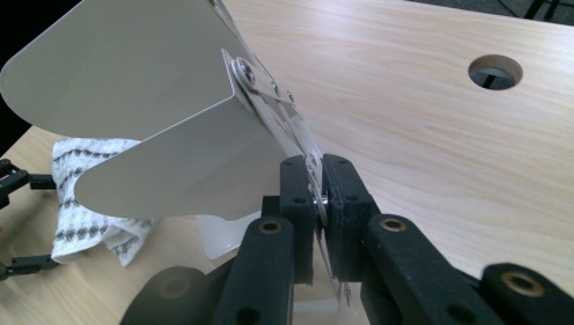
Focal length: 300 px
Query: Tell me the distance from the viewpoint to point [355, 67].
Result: 35.7 cm
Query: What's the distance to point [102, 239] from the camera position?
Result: 28.3 cm
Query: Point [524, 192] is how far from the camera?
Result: 25.3 cm
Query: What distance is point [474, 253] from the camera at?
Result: 24.1 cm
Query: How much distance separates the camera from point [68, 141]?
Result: 35.7 cm
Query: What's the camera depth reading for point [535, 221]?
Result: 24.1 cm
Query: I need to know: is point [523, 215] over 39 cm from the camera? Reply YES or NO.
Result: NO
